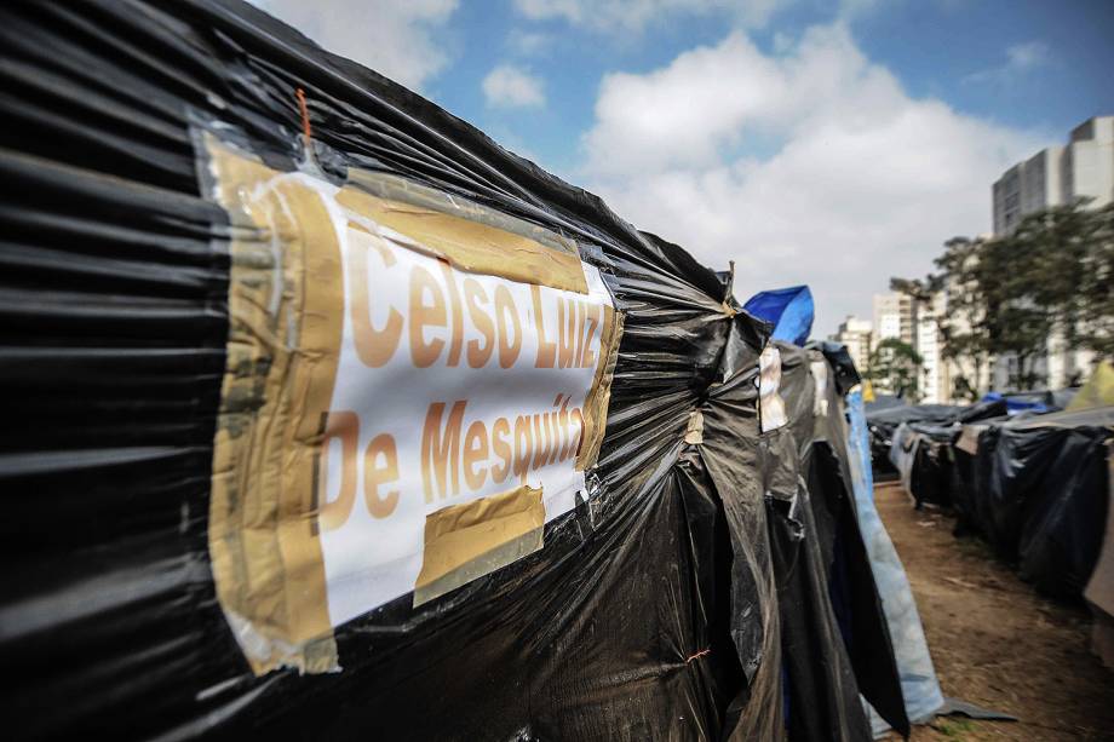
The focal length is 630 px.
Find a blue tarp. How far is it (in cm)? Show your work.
Pixel: (890, 582)
Opposite edges: (847, 396), (924, 720)
Apparent size = √((924 - 847)² + (720 - 396)²) = 333 px
Physical size ≈ 130.0 cm
Distance from the camera = focal length · physical size / apparent size = 630 · 130.0 / 333 = 245.9 cm
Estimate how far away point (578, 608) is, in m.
0.987
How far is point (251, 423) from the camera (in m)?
0.595
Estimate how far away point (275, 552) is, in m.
0.601
